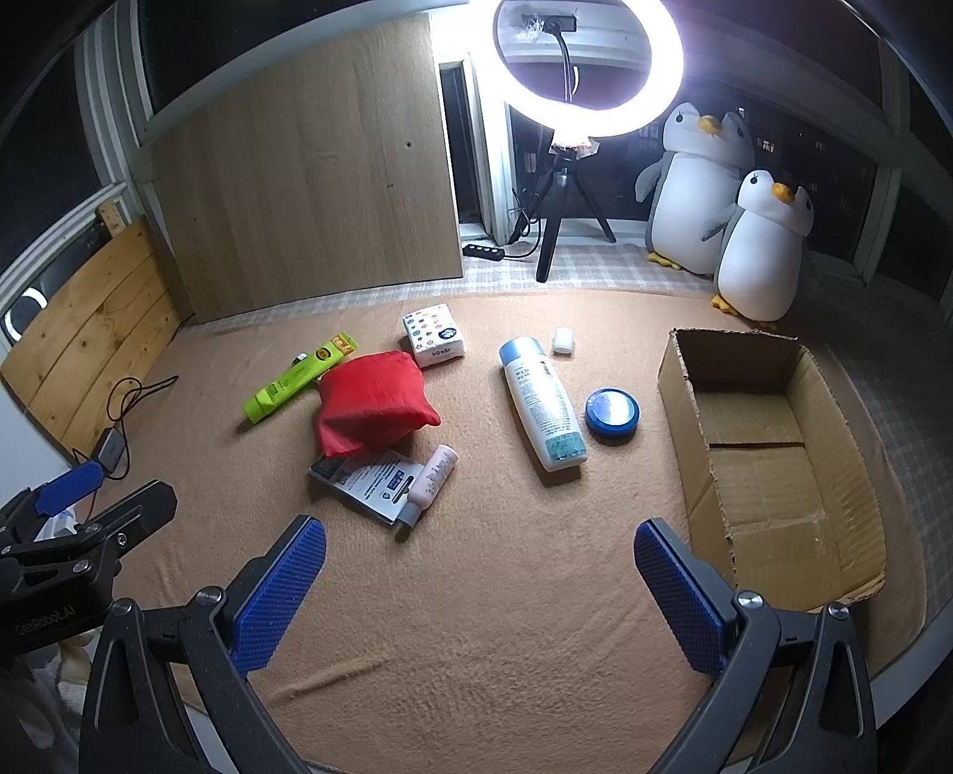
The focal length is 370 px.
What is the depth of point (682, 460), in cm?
27.1
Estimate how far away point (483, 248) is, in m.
0.55
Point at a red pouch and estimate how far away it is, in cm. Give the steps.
Position in the image: (372, 396)
Edges: (315, 425), (423, 382)
Size in the image = √((423 - 315)² + (425 - 382)²) = 116 px
True size ≈ 10.7 cm
Depth = focal length · true size / size in the image = 370 · 10.7 / 116 = 34.1 cm
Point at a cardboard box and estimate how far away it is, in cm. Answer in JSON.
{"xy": [782, 506], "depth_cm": 23.3}
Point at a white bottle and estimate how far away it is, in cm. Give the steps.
Position in the image: (541, 399)
Edges: (518, 413), (565, 394)
Size in the image = √((565 - 518)² + (413 - 394)²) = 51 px
True size ≈ 4.5 cm
Depth = focal length · true size / size in the image = 370 · 4.5 / 51 = 32.6 cm
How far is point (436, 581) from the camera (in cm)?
25.1
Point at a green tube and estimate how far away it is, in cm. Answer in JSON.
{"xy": [342, 345], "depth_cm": 41.6}
